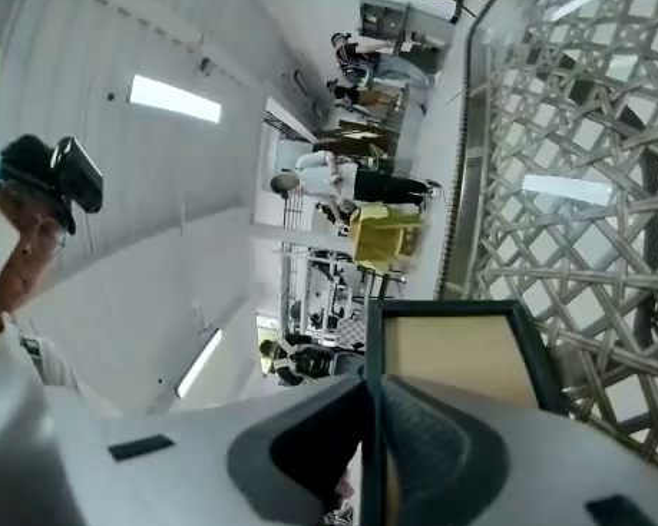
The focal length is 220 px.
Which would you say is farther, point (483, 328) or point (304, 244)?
point (304, 244)

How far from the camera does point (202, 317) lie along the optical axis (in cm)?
326.1

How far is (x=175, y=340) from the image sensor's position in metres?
2.644

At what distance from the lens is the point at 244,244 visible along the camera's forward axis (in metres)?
4.282

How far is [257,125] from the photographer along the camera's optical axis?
11.125ft

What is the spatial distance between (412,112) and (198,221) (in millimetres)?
3563

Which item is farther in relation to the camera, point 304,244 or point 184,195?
point 304,244

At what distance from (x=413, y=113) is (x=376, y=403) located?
13.357ft

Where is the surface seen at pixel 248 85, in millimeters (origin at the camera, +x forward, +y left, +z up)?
(2982, 1409, 2845)

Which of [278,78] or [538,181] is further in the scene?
[278,78]

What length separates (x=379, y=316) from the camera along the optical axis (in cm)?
12.6

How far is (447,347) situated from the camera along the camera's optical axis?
0.358 feet

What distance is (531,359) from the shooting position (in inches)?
3.52

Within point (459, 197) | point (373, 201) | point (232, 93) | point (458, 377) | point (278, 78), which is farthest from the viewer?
point (278, 78)

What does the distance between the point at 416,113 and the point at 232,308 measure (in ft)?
15.907

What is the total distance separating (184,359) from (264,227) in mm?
2518

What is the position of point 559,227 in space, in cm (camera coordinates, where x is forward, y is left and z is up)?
(9.9, -15.8, 2.8)

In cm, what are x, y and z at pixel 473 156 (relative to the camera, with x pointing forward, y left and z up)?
(22.3, -17.9, 14.0)

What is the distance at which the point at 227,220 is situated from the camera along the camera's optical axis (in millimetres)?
3636

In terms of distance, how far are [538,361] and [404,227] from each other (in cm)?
218.3

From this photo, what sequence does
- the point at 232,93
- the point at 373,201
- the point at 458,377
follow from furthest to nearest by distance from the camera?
1. the point at 232,93
2. the point at 373,201
3. the point at 458,377

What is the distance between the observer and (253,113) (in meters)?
3.299

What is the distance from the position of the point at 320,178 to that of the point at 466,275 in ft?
6.880
